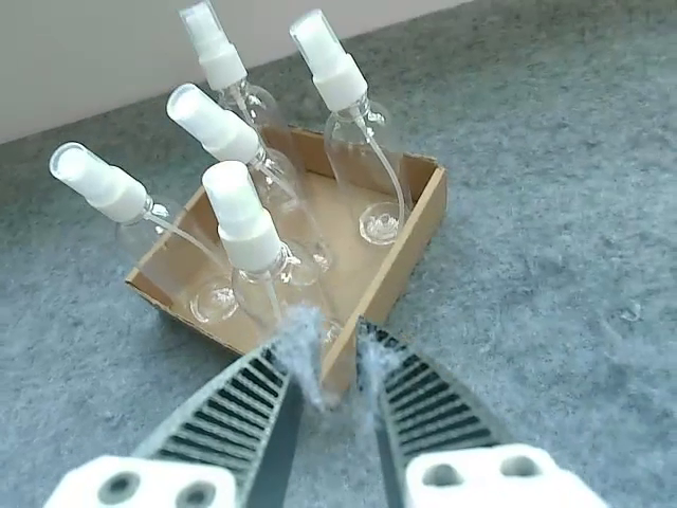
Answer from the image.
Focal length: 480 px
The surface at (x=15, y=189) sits 0.440 m from the camera.
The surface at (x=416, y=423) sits 0.091 m from the camera.
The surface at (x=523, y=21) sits 0.372 m from the camera.
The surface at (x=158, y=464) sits 0.077 m from the camera.
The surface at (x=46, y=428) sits 0.300 m from the camera.
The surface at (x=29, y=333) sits 0.345 m from the camera.
